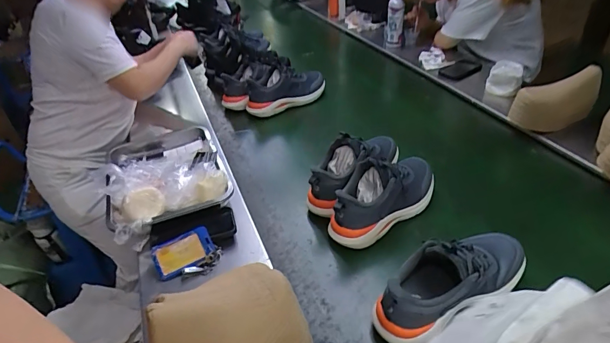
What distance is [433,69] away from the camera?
4.121 ft

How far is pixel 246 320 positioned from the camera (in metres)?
0.479

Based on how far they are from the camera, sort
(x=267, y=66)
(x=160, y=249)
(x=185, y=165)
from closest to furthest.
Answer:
(x=160, y=249) < (x=185, y=165) < (x=267, y=66)

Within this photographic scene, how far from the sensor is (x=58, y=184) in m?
1.160

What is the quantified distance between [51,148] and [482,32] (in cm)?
137.8

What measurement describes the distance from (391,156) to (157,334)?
2.209 feet

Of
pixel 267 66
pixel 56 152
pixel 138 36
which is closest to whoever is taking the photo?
pixel 56 152

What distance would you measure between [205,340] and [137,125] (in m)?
1.193

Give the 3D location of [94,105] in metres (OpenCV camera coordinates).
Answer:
(-0.649, -0.202, 1.200)

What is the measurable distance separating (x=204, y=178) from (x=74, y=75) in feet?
2.065

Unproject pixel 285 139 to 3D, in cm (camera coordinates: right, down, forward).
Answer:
(-6.6, -10.7, 129.7)

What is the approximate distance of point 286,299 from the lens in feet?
1.671

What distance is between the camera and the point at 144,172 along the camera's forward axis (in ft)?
3.177

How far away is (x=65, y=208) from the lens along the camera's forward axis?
1177 millimetres

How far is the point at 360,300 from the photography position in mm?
682

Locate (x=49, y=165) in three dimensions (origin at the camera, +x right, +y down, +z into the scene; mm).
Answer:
(-762, -19, 1162)

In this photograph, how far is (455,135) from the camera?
107.3cm

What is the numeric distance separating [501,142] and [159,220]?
866 millimetres

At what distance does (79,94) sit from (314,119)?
0.740 meters

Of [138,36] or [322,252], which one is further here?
[138,36]

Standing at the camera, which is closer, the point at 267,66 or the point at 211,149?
the point at 211,149

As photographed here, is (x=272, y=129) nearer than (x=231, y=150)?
No

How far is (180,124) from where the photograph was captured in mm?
1239
